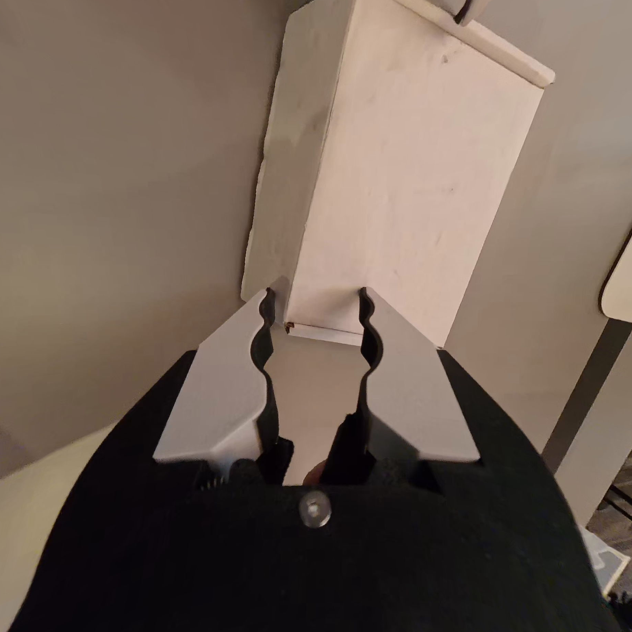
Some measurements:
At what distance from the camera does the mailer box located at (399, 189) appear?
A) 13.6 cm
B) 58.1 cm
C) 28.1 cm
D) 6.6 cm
A

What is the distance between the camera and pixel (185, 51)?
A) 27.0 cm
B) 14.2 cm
B

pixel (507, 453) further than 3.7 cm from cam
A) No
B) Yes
B

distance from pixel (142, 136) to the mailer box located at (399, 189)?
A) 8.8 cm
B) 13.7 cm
B

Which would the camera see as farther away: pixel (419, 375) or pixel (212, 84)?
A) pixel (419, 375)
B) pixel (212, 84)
B

